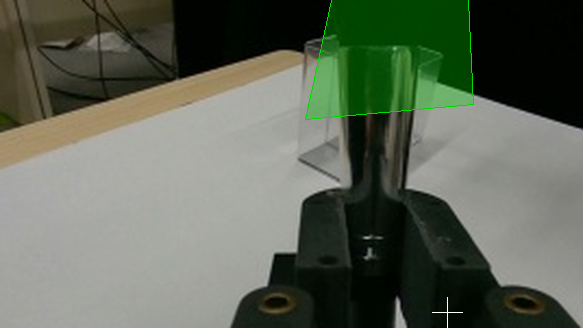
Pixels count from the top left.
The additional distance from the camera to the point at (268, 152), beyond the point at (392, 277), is 33.0 cm.
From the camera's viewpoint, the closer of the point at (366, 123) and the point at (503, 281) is the point at (366, 123).
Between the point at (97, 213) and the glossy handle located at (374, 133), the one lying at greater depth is the point at (97, 213).
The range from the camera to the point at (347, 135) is 8.6 cm.
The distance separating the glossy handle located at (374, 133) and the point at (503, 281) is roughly 26.1 cm.
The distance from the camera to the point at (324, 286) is 7.0 cm.
